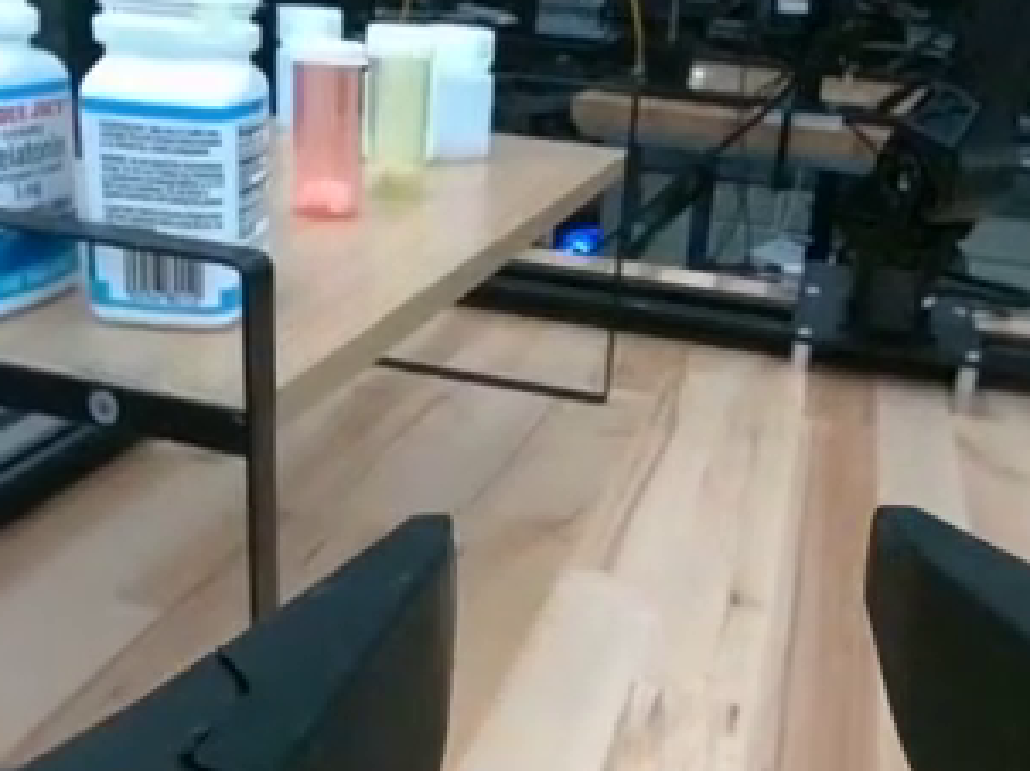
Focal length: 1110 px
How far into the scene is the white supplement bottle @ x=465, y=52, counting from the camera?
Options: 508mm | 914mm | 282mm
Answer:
508mm
